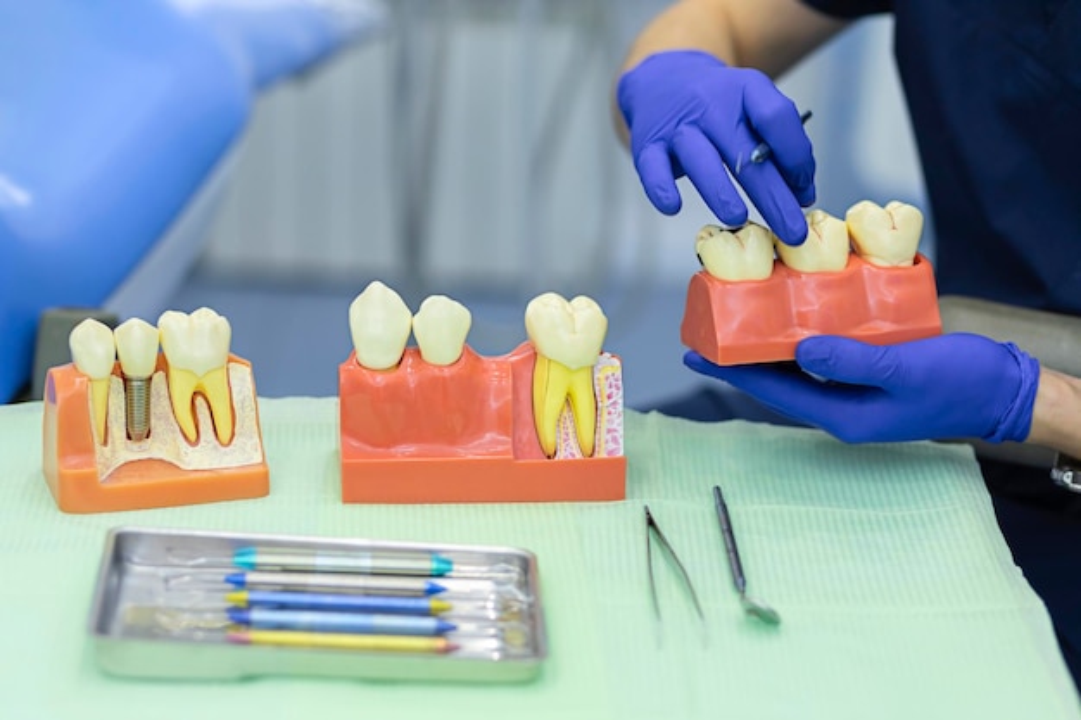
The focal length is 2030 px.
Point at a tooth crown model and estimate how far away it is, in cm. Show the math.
Pixel: (480, 406)
Edges: (339, 396), (622, 416)
Span in the image = sqrt((622 - 339)**2 + (416 - 396)**2) = 284 px
True span ~ 14.1 cm
Distance = focal length * true span / span in the image = 2030 * 14.1 / 284 = 100.8 cm
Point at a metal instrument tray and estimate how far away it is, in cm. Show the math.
Pixel: (225, 660)
Edges: (94, 605), (543, 622)
Span in the image = sqrt((543 - 94)**2 + (622 - 605)**2) = 449 px
True span ~ 19.4 cm
Distance = focal length * true span / span in the image = 2030 * 19.4 / 449 = 87.7 cm
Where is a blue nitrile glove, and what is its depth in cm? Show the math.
Pixel: (898, 389)
Edges: (684, 361), (1033, 392)
Span in the image = sqrt((1033 - 684)**2 + (392 - 361)**2) = 350 px
True span ~ 17.9 cm
Distance = focal length * true span / span in the image = 2030 * 17.9 / 350 = 103.8 cm
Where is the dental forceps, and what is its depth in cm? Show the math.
Pixel: (677, 565)
Edges: (644, 506), (703, 636)
Span in the image = sqrt((703 - 644)**2 + (636 - 506)**2) = 143 px
True span ~ 7.0 cm
Distance = focal length * true span / span in the image = 2030 * 7.0 / 143 = 99.4 cm
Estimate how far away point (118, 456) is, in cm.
99.6
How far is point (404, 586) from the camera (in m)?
0.896
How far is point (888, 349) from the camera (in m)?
1.023
